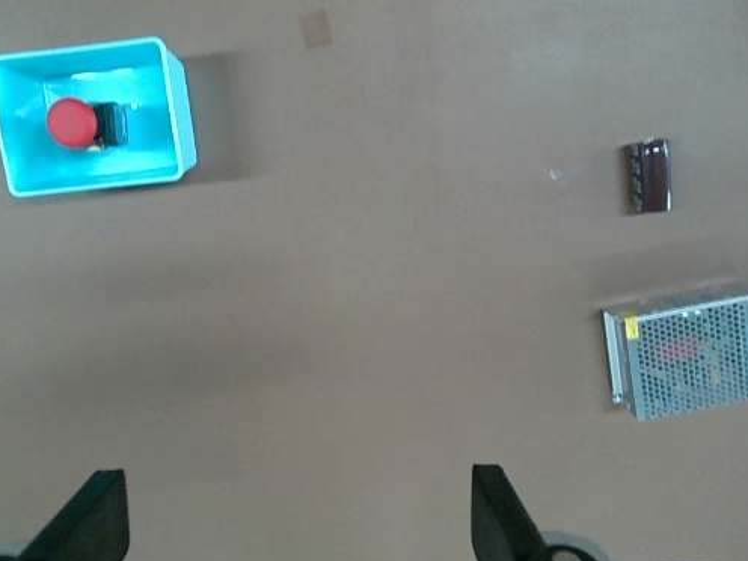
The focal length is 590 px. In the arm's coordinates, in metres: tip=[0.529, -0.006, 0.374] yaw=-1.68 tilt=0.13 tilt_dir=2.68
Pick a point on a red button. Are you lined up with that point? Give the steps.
Red button: at (71, 121)
Spot straight below the gripper: (347, 240)
Error right in the picture ≈ -0.207 m
Error up in the picture ≈ 0.108 m
Picture right, in the arm's axes = (cos(yaw), sin(yaw)) = (cos(-1.68), sin(-1.68)) = (-0.109, -0.994)
Picture up, in the arm's axes = (-sin(yaw), cos(yaw)) = (0.994, -0.109)
Move = error right × picture right + error up × picture up = -0.207 × (-0.109, -0.994) + 0.108 × (0.994, -0.109) = (0.130, 0.194) m
New position = tip + move = (0.529, -0.006) + (0.130, 0.194) = (0.659, 0.188) m
Distance to move = √(0.130² + 0.194²) = 0.234 m
Lined up (within 0.02 m)? 0.234 ≥ 0.02, so no
